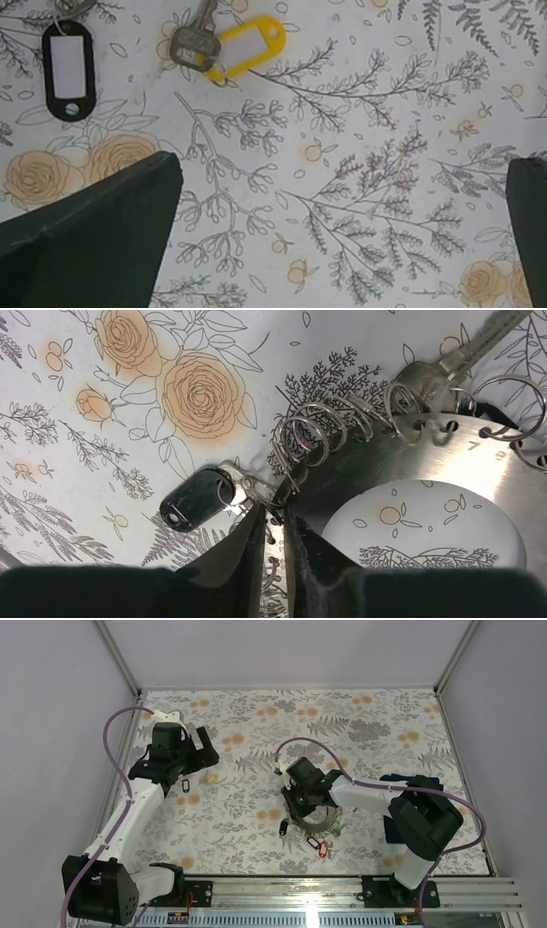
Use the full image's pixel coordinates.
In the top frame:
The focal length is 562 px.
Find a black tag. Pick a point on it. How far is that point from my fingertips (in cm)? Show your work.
Where the fingertips would meet: pixel (340, 166), depth ≈ 14.9 cm
Black tag: pixel (68, 68), depth ≈ 26.5 cm
Forward = object depth - fingertip depth = 26.5 - 14.9 = 11.6 cm
Right of the fingertips ≈ -13.3 cm
Down from the fingertips ≈ -3.2 cm
Distance = sqrt(forward^2 + right^2 + down^2) = sqrt(11.6^2 + (-13.3)^2 + (-3.2)^2) = 17.9 cm
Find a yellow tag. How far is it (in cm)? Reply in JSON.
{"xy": [243, 46], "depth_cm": 29.3}
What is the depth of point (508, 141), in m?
0.35
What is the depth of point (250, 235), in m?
0.30
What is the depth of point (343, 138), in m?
0.31
